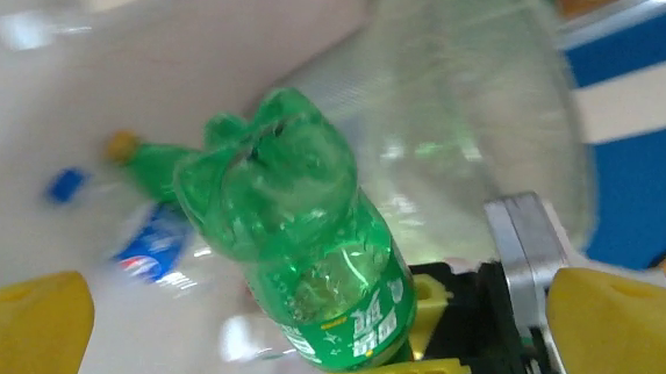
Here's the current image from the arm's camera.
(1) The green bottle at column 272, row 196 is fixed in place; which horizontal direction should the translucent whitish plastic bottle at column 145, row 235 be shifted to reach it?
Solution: right
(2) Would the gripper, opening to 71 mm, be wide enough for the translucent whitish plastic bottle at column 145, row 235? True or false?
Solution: true
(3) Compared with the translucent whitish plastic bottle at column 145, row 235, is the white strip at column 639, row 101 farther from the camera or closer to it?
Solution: farther
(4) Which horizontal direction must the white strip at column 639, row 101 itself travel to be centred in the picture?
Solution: left
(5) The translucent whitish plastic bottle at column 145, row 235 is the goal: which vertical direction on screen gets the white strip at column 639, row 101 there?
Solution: down
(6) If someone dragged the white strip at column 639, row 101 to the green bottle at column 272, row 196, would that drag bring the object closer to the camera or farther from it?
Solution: closer
